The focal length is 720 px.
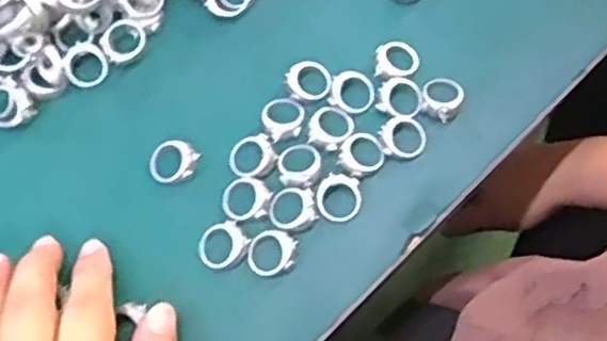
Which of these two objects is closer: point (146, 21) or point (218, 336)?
point (218, 336)

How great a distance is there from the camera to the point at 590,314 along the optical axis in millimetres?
234

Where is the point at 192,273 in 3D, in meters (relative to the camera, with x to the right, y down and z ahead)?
(-0.051, 0.048, 0.351)

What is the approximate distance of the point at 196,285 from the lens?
350mm

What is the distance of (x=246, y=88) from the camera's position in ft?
1.247

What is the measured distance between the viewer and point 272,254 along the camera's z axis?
0.350 metres

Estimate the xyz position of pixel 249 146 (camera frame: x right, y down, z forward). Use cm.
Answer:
(-2.7, -1.2, 36.8)

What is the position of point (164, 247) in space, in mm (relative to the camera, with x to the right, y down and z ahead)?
(-66, 37, 359)

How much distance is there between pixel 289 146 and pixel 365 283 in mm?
78

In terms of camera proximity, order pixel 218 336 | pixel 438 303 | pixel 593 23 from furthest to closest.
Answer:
pixel 438 303 → pixel 593 23 → pixel 218 336

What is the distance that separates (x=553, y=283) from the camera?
0.265 metres

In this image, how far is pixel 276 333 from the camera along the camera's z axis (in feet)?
1.125

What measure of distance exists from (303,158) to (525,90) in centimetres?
12.4

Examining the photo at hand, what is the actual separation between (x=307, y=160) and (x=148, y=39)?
112mm

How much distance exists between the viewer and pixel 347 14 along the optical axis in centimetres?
39.2

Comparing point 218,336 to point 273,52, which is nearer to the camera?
point 218,336

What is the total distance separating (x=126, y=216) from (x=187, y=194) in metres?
0.031

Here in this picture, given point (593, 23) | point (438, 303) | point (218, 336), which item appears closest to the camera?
point (218, 336)

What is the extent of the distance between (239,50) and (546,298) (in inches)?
8.22

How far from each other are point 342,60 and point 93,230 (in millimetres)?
152

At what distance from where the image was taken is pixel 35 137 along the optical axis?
38.7 centimetres

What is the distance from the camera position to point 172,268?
35.4 cm

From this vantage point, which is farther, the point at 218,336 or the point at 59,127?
the point at 59,127
